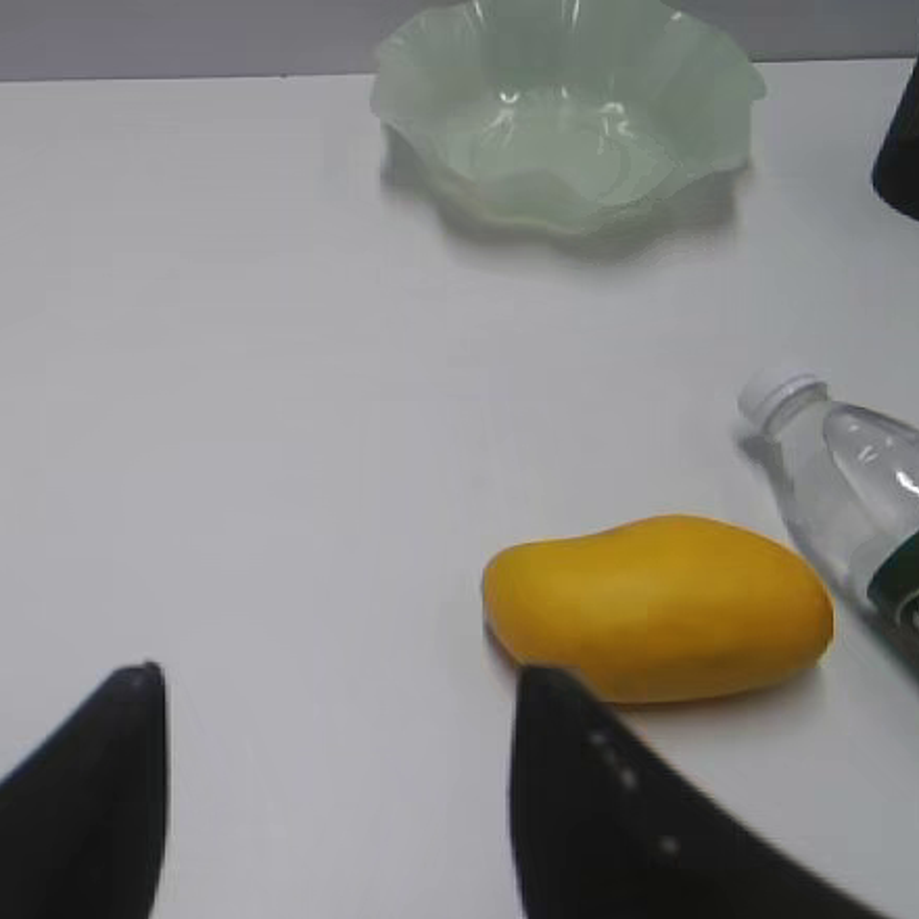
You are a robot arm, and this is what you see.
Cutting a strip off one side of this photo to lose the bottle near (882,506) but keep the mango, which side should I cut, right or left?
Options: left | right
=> right
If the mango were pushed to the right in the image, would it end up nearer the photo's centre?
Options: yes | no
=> no
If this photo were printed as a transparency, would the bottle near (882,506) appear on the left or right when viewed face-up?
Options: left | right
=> right
